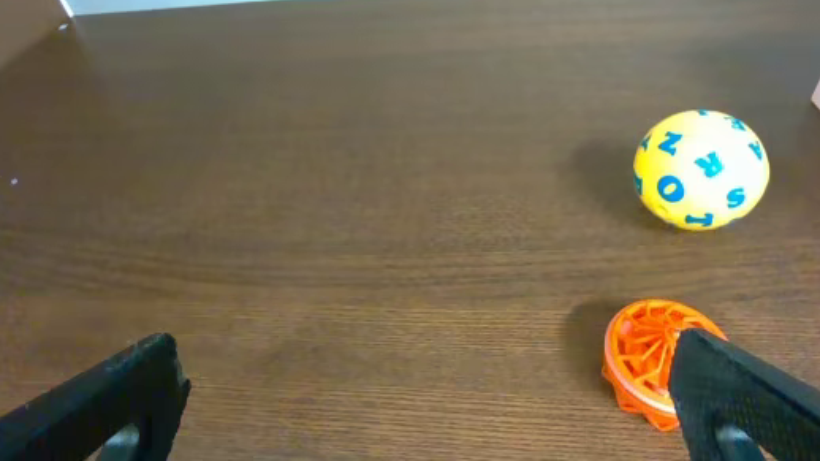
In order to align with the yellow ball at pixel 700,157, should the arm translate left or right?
right
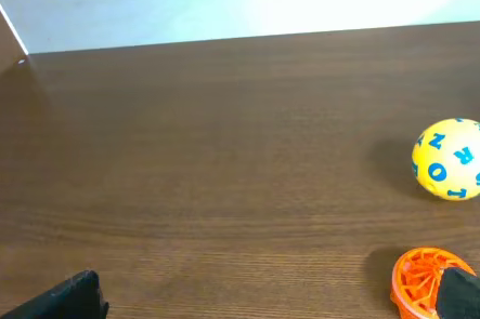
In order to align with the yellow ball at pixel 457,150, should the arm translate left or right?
right
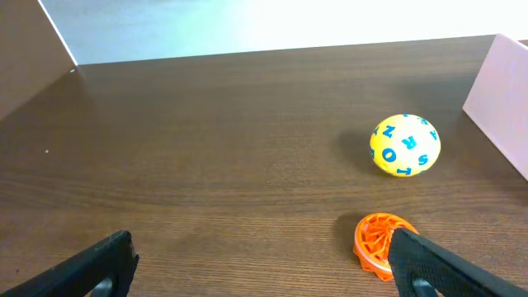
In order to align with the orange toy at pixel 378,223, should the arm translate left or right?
right
